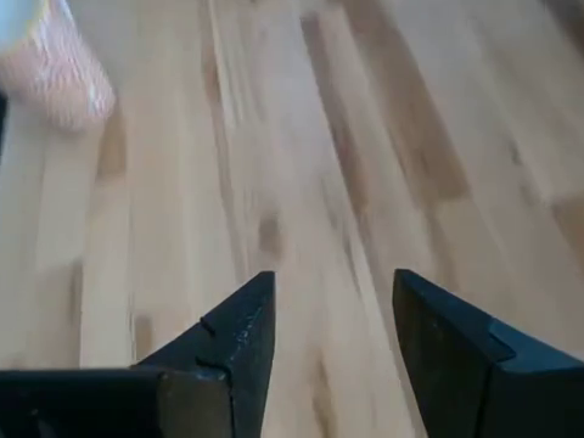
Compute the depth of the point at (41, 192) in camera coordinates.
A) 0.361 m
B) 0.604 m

A)

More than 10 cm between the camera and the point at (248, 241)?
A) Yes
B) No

A)

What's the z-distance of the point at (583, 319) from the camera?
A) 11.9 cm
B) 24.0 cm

B)

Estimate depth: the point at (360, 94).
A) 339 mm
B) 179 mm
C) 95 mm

A)

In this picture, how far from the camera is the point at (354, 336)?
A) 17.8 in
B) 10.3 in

B)

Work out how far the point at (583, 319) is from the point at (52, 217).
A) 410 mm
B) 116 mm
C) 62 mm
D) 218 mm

A)

